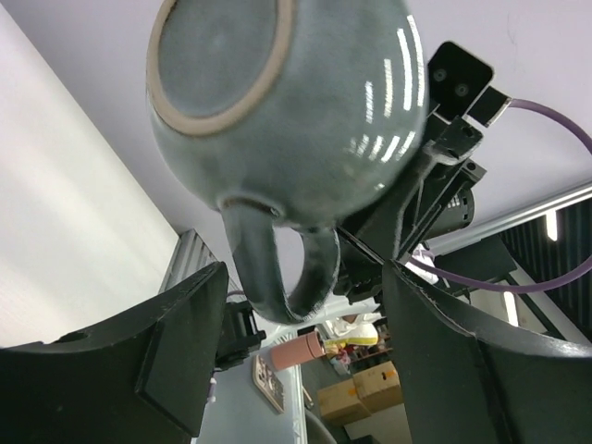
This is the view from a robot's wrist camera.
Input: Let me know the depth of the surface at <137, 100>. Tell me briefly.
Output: Roughly 64.8 cm from the viewpoint.
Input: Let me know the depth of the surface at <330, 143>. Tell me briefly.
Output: Roughly 9.7 cm from the viewpoint.
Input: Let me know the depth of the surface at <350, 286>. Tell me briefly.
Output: Roughly 33.3 cm from the viewpoint.
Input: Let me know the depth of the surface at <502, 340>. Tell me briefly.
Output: Roughly 6.6 cm from the viewpoint.
